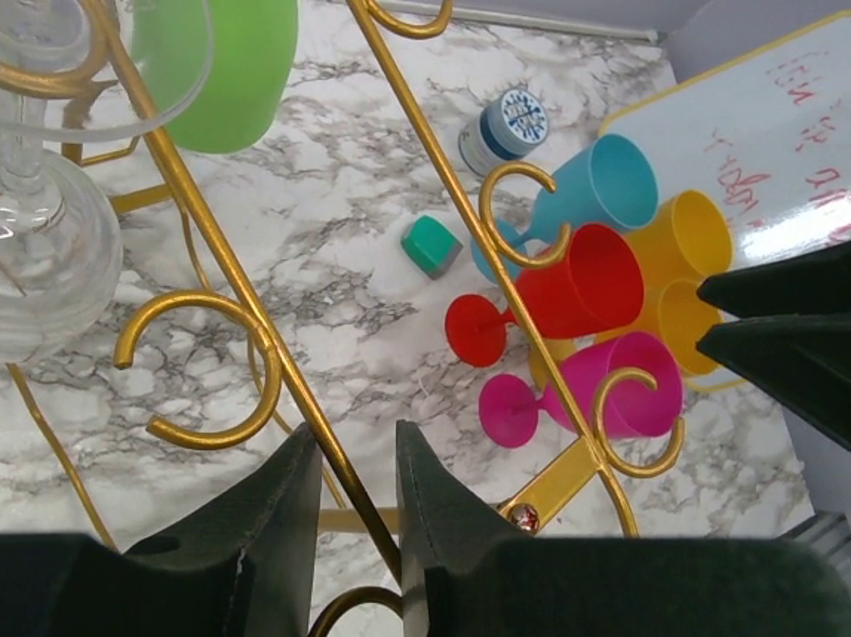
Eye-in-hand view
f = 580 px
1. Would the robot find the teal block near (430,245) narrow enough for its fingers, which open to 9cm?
Yep.
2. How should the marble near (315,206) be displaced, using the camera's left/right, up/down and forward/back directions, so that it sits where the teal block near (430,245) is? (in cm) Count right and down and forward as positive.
(+10.7, +3.0, +2.6)
